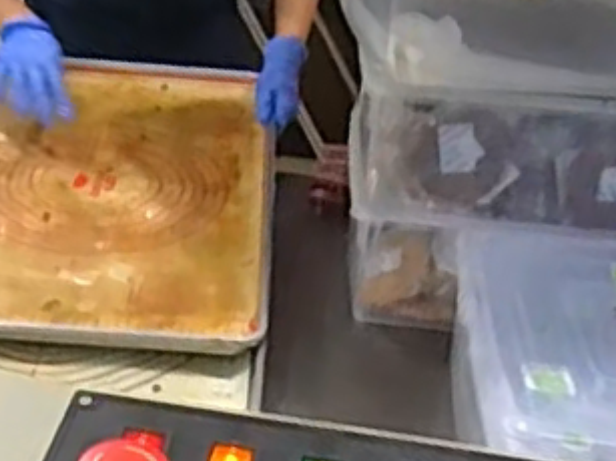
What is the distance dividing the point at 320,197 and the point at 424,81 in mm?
328

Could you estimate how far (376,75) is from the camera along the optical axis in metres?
1.041

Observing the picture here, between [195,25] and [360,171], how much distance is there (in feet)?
1.797

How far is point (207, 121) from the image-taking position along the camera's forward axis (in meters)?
1.393

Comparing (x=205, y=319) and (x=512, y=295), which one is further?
(x=205, y=319)

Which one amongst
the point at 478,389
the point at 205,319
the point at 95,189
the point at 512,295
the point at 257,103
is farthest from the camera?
the point at 257,103

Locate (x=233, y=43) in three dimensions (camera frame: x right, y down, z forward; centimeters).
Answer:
(-10.1, -25.6, 155.1)

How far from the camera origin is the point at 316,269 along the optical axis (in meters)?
1.322

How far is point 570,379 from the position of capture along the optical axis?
0.848 meters

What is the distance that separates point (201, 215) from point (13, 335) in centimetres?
28.4

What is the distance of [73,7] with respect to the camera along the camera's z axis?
1530 millimetres

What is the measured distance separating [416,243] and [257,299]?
174 millimetres

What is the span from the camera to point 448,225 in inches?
41.73

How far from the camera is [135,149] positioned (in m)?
1.334

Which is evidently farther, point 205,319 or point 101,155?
point 101,155

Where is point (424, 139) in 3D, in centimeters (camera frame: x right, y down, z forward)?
(10.4, -8.3, 104.3)

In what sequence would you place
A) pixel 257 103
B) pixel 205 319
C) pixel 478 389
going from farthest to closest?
pixel 257 103, pixel 205 319, pixel 478 389

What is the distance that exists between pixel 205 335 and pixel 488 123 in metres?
0.314

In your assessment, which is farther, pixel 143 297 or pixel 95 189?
pixel 95 189

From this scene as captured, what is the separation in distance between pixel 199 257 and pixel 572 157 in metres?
0.373

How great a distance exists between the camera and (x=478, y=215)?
1058 millimetres

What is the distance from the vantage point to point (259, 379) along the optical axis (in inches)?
38.80

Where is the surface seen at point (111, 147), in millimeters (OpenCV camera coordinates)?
(-231, -98, 1329)
